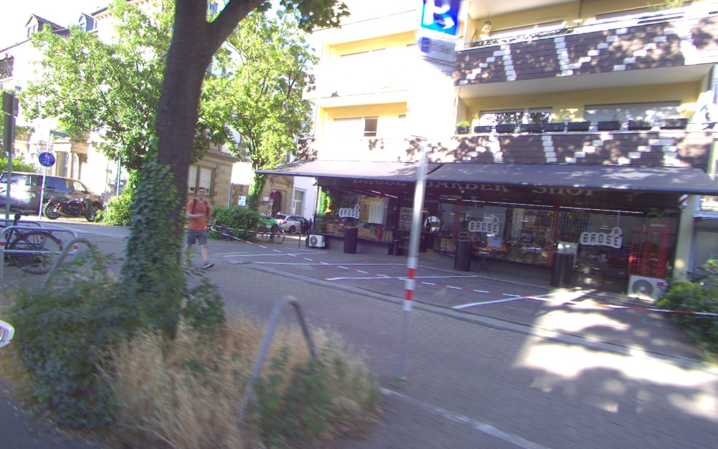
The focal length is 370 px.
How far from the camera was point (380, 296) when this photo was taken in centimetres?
741

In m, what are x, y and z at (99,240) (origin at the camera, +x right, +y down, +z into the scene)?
(-7.73, 0.18, 10.92)

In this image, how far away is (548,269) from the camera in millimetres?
12152

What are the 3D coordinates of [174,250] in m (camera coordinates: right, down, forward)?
(-1.93, 0.16, 3.82)

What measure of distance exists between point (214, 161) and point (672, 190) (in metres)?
24.9

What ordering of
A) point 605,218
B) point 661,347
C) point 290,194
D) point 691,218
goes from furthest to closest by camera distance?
1. point 290,194
2. point 605,218
3. point 691,218
4. point 661,347

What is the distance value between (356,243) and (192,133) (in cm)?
1120

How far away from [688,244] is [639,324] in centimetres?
512

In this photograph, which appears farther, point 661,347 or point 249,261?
point 249,261

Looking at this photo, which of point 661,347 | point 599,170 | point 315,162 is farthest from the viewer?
point 315,162

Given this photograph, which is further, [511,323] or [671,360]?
[511,323]

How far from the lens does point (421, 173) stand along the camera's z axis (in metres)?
11.2

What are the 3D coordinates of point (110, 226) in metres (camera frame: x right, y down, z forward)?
(-11.80, -0.37, 17.38)

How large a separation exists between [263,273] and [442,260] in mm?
7683

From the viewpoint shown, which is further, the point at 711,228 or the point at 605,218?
the point at 605,218

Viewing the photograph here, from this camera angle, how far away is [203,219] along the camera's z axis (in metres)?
8.23

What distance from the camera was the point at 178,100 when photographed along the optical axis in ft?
12.4

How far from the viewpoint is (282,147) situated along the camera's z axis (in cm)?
1416

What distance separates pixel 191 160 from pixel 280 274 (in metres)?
4.84

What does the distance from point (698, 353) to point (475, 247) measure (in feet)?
26.1

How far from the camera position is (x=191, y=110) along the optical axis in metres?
3.86

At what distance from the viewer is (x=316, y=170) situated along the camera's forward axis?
1327 cm

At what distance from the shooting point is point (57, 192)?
60.6 ft
